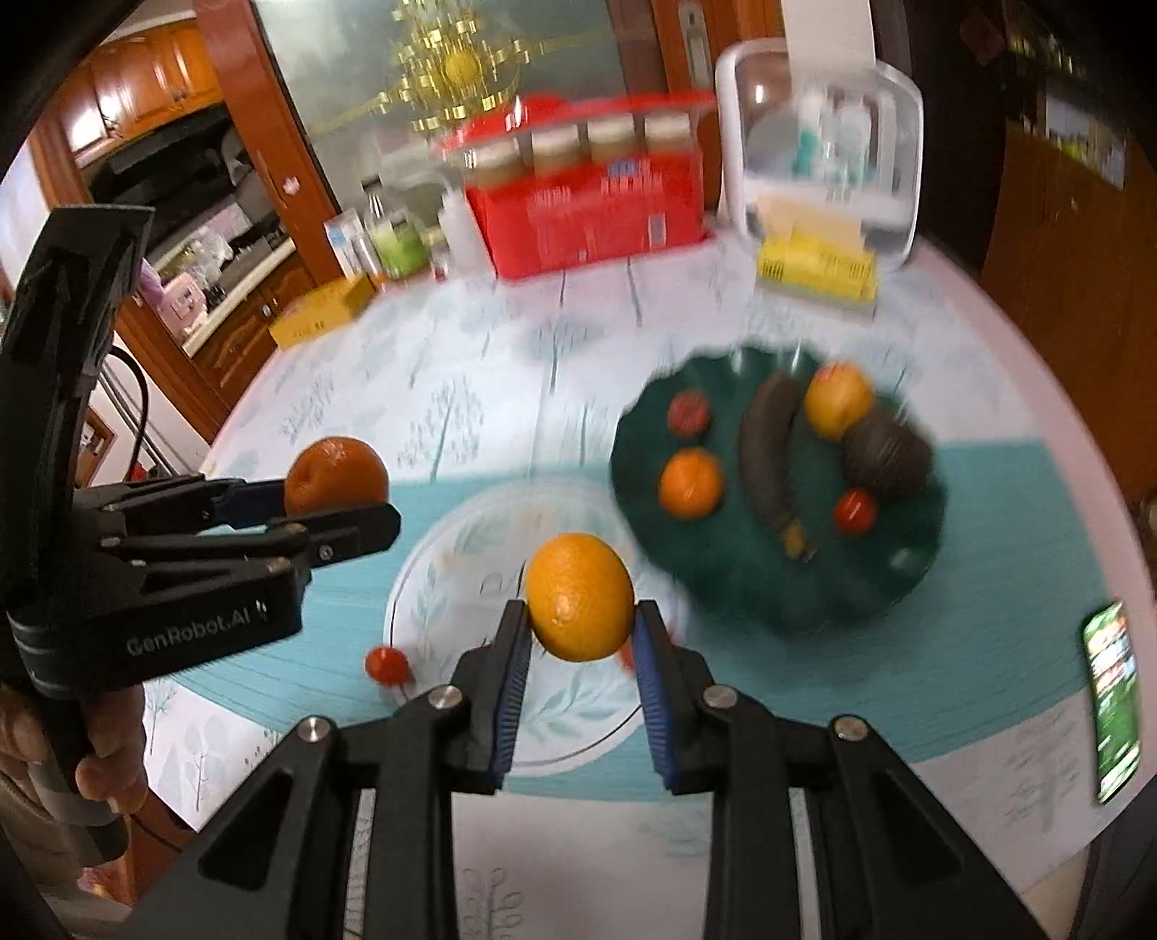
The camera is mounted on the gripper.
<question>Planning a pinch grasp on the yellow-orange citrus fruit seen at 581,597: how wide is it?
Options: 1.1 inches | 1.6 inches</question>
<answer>1.1 inches</answer>
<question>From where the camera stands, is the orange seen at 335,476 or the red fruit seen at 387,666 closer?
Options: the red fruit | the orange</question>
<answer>the orange</answer>
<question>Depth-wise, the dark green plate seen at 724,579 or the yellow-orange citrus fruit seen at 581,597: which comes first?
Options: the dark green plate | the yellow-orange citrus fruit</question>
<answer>the yellow-orange citrus fruit</answer>
